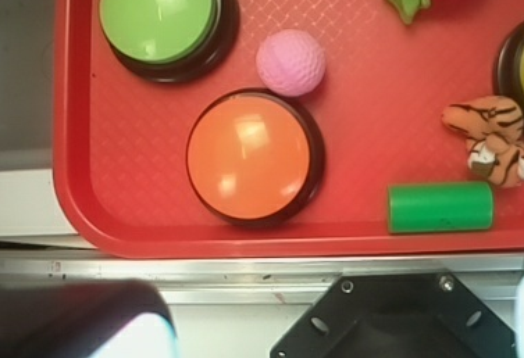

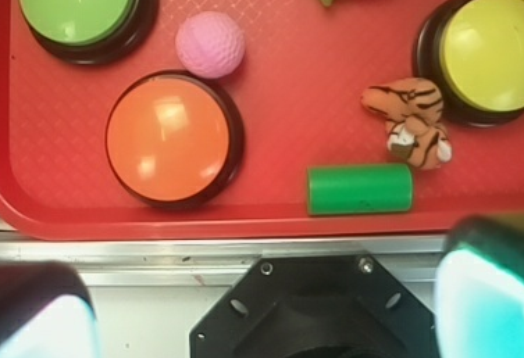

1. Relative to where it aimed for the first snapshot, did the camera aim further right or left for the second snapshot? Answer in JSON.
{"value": "right"}
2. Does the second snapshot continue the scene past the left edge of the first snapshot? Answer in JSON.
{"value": "no"}
